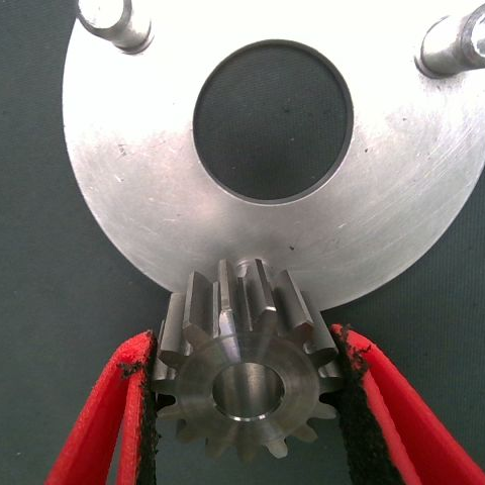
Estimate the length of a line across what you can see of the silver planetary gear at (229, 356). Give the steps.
Actual span: about 3.9 cm
Edges: (159, 345), (340, 375)
Apparent span = sqrt((340 - 159)^2 + (375 - 345)^2) = 183 px
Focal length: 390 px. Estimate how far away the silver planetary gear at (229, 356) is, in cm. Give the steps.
Depth = focal length * actual span / apparent span = 390 * 3.9 / 183 = 8.3 cm
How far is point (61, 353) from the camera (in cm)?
16.7
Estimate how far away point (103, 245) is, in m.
0.148
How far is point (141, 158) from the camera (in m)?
0.129
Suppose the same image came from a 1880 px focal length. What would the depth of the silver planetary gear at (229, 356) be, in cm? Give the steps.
Depth = focal length * actual span / apparent span = 1880 * 3.9 / 183 = 40.1 cm
